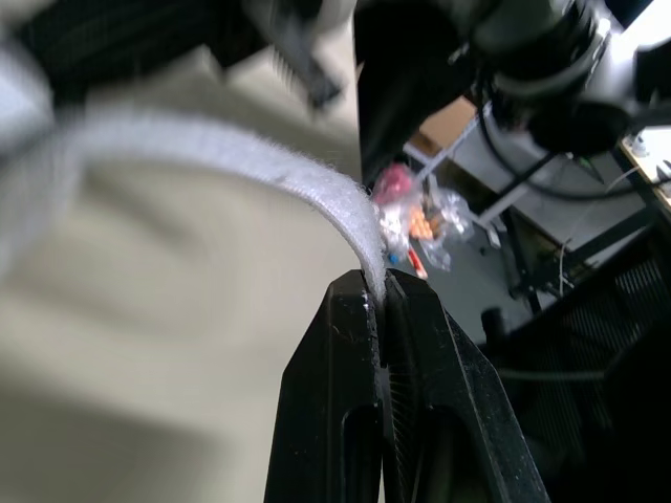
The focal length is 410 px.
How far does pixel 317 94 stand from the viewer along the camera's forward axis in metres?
0.13

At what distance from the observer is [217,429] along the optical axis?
0.387 ft

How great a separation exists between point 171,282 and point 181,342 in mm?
22

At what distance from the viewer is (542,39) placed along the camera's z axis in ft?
0.73

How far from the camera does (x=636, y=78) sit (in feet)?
0.80

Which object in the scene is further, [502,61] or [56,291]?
[502,61]

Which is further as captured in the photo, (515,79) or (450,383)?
(515,79)

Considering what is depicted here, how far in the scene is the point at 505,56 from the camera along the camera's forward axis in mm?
236

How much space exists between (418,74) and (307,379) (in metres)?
0.87

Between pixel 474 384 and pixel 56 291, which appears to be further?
pixel 56 291

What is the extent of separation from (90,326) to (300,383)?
0.264 ft

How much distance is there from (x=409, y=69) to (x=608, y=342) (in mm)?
612

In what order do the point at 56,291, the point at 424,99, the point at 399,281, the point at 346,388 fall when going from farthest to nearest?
1. the point at 424,99
2. the point at 56,291
3. the point at 399,281
4. the point at 346,388

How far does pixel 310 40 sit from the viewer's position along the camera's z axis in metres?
0.13

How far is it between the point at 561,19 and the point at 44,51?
0.23m

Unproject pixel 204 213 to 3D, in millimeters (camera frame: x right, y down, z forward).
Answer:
(-53, -16, 164)

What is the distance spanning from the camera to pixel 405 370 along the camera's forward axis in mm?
65

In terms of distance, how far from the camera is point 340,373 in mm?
62

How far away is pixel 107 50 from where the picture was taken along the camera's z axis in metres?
0.11

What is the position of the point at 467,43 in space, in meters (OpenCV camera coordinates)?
(0.081, -0.131, 0.256)

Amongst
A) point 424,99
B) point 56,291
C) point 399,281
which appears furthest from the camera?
point 424,99

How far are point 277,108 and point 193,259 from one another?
0.13 meters

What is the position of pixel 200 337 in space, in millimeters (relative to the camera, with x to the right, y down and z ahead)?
(-44, 27, 132)
